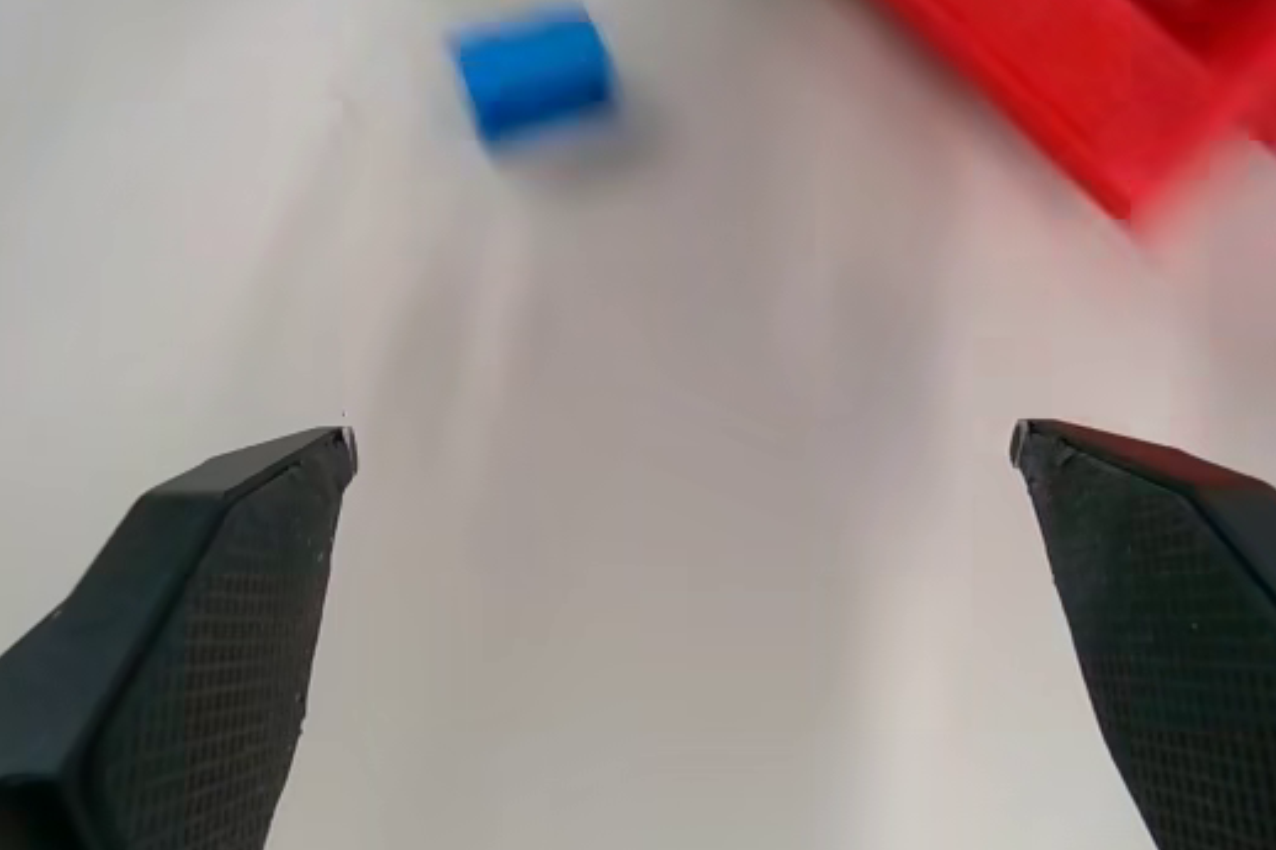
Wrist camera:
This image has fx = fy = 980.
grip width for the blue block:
32 millimeters
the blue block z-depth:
215 millimeters
